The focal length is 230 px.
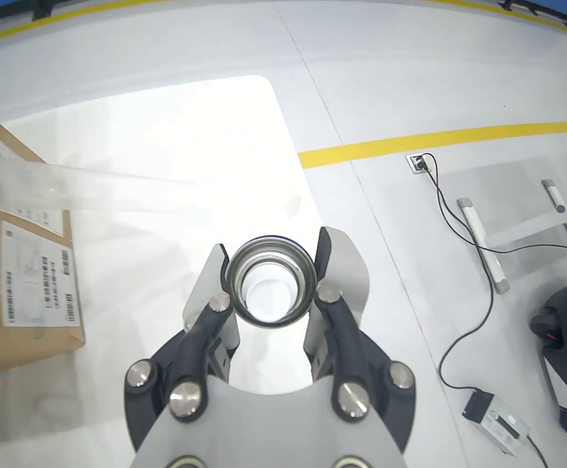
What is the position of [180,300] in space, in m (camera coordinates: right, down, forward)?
(-0.125, 0.083, 0.268)

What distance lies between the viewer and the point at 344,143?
116.3 cm

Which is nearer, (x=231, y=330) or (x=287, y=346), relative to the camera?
(x=231, y=330)

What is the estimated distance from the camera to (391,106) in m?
1.301

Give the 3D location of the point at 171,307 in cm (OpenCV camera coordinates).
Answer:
(-13.5, 9.1, 26.4)

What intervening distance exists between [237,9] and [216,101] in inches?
66.59

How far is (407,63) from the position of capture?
146.2 cm

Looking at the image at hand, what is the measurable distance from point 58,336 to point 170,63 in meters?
1.492

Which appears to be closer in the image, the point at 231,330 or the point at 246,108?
the point at 231,330

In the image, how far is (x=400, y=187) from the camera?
3.633ft

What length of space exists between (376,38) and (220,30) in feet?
3.463

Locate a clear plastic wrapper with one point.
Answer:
(127, 194)

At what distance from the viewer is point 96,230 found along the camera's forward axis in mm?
279

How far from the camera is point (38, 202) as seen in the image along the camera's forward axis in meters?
0.239

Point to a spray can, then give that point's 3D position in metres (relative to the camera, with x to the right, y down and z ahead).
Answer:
(307, 288), at (0.009, 0.024, 0.092)

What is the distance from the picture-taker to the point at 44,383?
0.728 ft

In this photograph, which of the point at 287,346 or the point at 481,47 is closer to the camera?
the point at 287,346

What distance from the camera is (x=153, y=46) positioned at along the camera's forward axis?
1232 mm

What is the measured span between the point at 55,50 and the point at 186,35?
0.753 m
